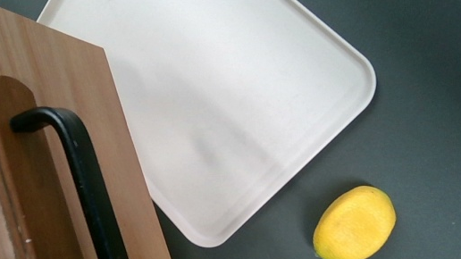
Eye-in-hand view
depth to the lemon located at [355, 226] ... 31 cm
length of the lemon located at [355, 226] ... 8 cm
